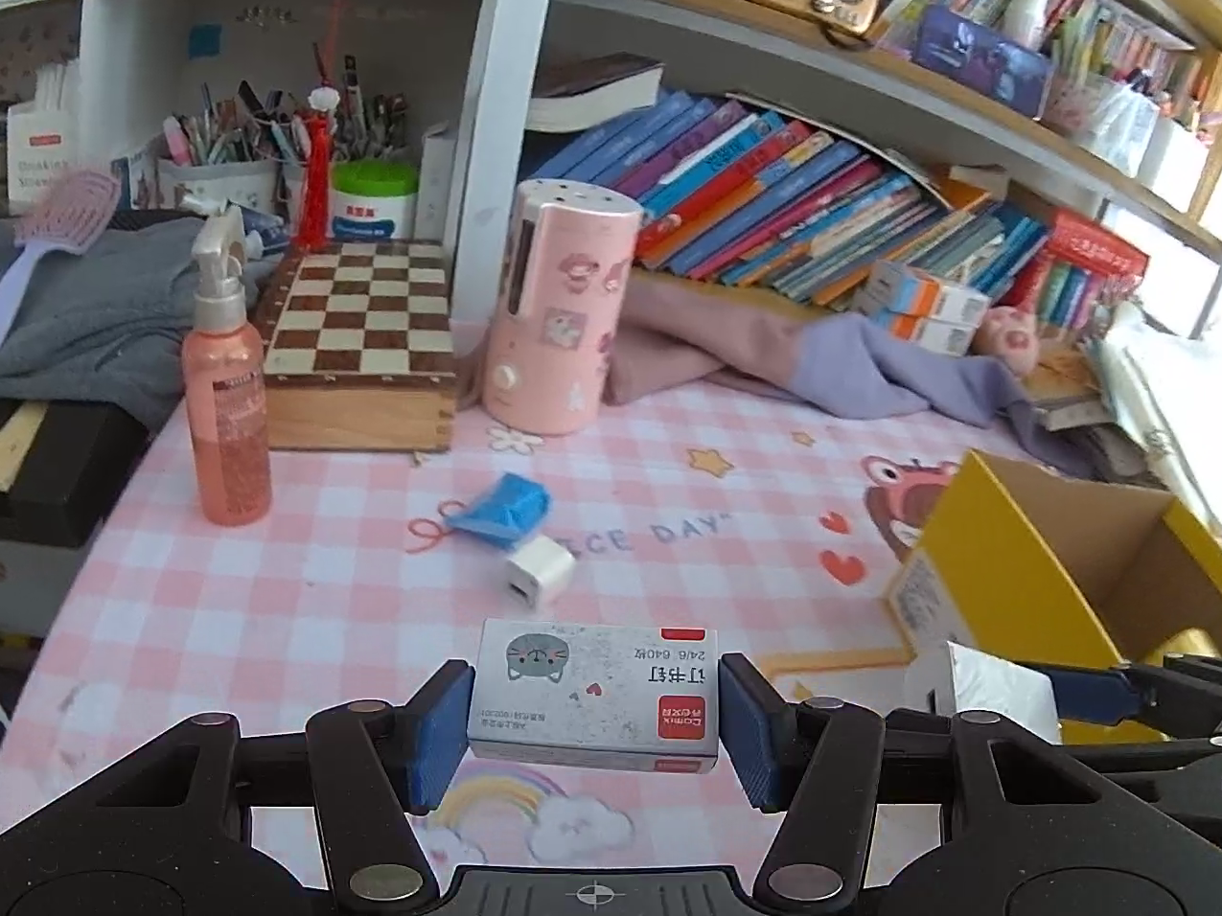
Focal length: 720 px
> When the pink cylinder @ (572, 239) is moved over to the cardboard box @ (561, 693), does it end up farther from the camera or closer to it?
closer
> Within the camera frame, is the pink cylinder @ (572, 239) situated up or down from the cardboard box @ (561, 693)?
up
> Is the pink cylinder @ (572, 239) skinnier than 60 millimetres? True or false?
false
